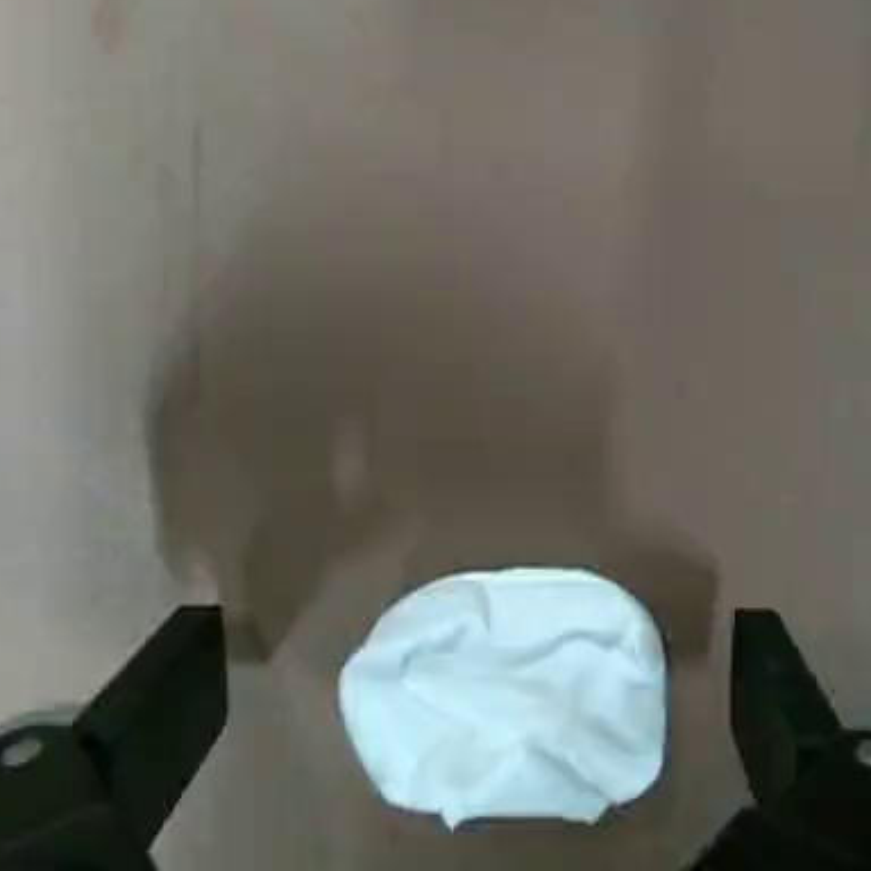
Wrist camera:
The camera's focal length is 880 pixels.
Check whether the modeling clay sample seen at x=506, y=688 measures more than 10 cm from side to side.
Nope.

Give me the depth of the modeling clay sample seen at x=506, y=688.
5.3 in.

